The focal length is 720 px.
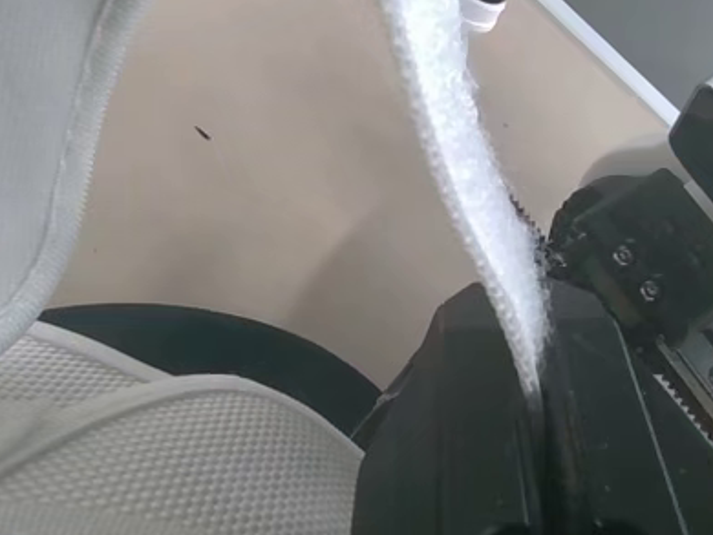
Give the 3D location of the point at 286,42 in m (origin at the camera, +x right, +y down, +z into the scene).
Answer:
(-0.028, -0.092, 0.301)

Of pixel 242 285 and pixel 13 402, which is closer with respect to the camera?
pixel 13 402

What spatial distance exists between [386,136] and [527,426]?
0.808 feet

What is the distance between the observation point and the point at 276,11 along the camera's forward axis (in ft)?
1.022

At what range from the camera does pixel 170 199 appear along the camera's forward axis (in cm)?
20.3

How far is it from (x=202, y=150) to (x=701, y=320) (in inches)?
5.93

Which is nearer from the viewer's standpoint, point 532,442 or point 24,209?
point 532,442

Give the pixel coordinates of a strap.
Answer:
(446, 110)

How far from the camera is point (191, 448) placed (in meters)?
0.127

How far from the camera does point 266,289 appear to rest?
0.204 meters

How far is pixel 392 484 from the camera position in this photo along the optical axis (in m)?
0.061

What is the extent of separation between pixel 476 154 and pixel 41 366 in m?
0.098

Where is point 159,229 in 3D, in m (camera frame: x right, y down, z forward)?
(-0.050, -0.010, 0.195)

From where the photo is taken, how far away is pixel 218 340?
0.170 meters

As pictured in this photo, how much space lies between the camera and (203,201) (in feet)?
0.692

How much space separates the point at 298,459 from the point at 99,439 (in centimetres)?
3.3

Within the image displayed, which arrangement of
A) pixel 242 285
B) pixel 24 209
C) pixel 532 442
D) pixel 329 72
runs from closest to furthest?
pixel 532 442 < pixel 24 209 < pixel 242 285 < pixel 329 72

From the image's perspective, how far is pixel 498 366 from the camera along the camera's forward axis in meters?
0.068
